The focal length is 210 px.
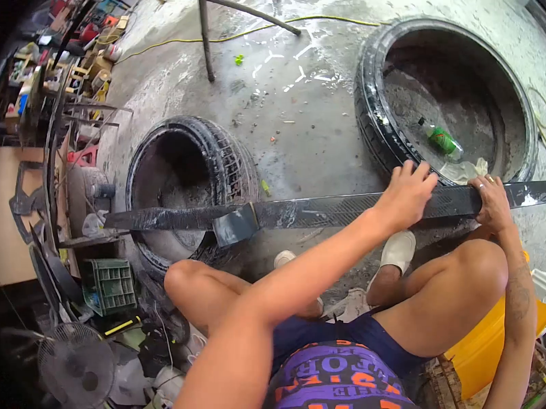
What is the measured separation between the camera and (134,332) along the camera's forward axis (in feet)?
3.19

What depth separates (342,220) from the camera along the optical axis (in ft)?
1.30

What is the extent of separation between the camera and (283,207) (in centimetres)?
44.8

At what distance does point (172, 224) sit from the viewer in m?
0.57

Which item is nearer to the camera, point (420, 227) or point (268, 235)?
point (420, 227)

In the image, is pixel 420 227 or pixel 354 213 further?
pixel 420 227

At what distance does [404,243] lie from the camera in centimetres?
55.2

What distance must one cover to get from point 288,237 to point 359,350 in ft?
1.55

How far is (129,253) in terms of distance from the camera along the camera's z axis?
3.850 feet

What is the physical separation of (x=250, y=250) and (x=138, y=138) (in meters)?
0.99

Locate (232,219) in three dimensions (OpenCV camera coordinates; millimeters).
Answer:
(-96, 35, 487)

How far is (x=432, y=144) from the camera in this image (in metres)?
0.54

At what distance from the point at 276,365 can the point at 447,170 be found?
31.17 inches

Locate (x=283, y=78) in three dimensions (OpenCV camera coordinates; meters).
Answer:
(0.030, -0.510, 0.739)

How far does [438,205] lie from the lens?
0.32 meters

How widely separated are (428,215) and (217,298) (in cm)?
46.2

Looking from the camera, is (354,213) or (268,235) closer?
(354,213)

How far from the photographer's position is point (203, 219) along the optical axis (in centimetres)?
52.6

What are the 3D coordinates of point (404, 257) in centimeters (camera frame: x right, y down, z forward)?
(40.7, 16.8, 54.8)

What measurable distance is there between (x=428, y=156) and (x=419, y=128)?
0.331 feet

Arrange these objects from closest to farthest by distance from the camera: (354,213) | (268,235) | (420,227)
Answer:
(354,213) < (420,227) < (268,235)

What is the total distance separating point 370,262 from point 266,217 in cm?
42.3

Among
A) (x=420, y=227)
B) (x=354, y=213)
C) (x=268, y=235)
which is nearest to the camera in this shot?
(x=354, y=213)
